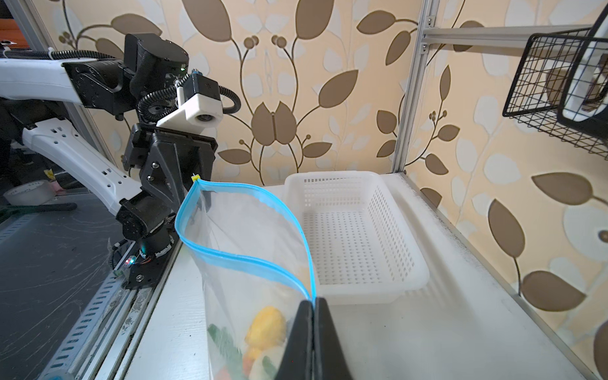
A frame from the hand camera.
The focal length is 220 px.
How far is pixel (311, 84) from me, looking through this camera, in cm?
70.0 cm
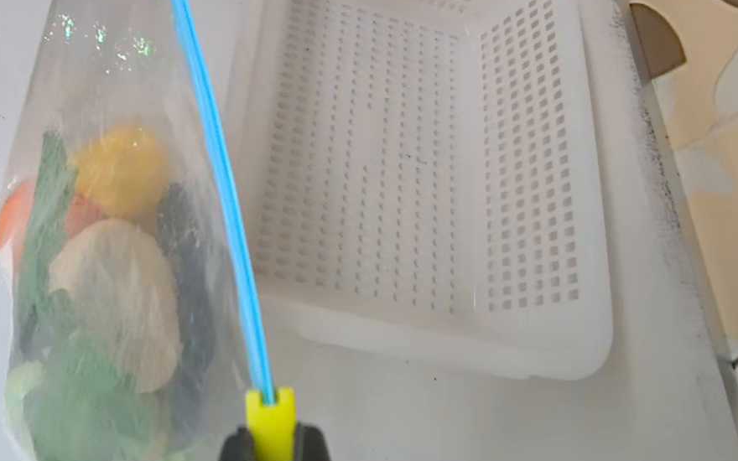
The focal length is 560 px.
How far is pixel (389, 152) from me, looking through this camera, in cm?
49.1 cm
